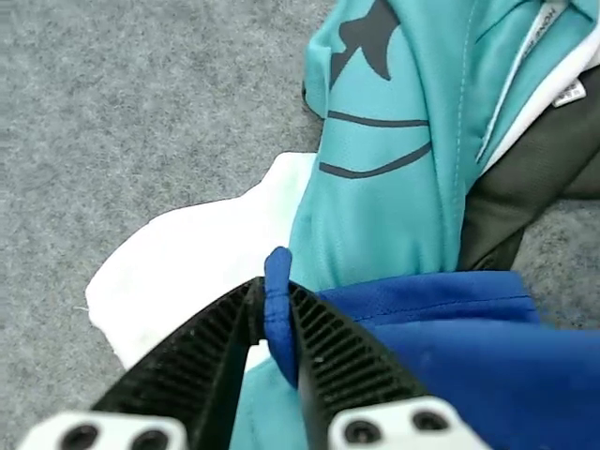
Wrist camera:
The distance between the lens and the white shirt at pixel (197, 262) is 190 mm.
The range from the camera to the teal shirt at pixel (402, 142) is 153 mm.
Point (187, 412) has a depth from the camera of 81 mm.
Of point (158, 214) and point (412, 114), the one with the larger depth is point (158, 214).
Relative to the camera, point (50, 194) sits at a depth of 237 mm.
